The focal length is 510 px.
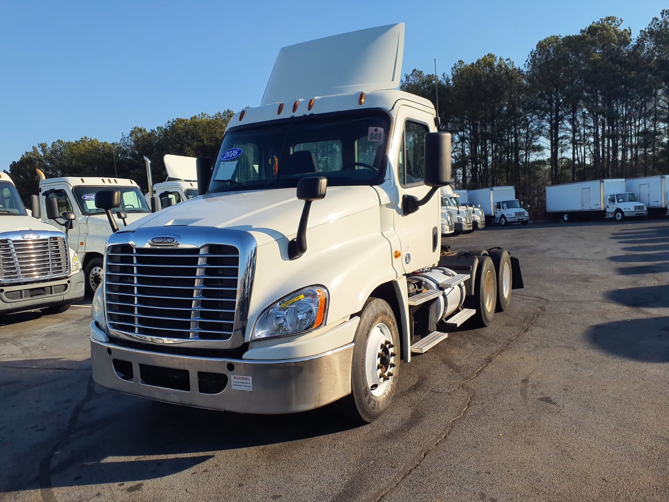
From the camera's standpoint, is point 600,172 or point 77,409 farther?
point 600,172

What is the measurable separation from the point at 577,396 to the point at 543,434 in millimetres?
950

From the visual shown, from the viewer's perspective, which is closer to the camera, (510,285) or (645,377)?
(645,377)

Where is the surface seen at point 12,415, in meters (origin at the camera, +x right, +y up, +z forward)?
(-2.99, -1.53, 4.73)

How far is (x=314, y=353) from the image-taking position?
3.39m

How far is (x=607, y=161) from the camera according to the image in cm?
4917

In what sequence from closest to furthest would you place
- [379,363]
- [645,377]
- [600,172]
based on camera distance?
[379,363] → [645,377] → [600,172]

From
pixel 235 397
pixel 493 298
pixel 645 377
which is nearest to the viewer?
pixel 235 397

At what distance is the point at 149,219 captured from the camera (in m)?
4.14

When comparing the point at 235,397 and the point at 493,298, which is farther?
the point at 493,298

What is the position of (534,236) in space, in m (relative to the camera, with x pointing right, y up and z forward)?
(9.04, 0.66, 22.97)

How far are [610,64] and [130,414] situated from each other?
49.7 m

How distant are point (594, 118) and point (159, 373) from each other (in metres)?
51.5

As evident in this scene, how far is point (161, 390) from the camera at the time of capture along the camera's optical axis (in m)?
3.60

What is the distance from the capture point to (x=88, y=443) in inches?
159

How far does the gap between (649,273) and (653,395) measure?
8203 mm

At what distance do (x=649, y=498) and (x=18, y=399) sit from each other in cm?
549

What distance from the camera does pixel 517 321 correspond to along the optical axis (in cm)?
758

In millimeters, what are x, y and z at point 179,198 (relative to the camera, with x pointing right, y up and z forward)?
(-4486, 1513, 14747)

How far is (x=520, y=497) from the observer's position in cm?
304

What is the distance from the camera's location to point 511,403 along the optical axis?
4.47 m

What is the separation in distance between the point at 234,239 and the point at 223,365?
0.84 meters

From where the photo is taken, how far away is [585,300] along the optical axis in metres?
8.82
